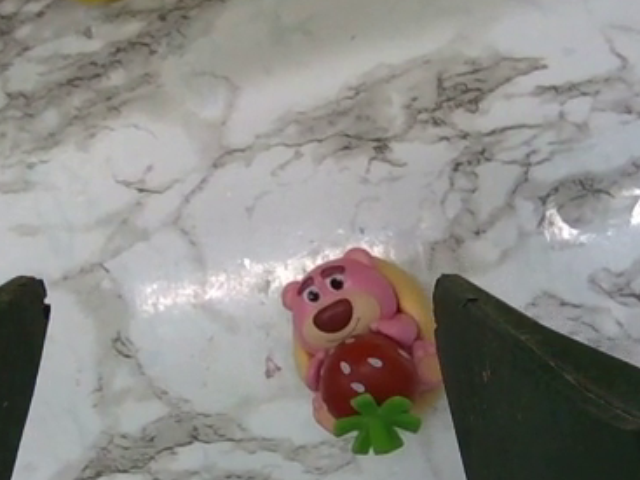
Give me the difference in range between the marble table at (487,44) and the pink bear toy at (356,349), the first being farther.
around 2.0 inches

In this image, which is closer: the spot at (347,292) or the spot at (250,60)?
the spot at (347,292)

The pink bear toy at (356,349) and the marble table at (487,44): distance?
around 5.1 inches

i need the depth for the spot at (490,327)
around 4.5 inches

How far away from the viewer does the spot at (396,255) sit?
around 10.4 inches

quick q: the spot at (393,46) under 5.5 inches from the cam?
no

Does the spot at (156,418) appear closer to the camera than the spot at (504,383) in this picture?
no

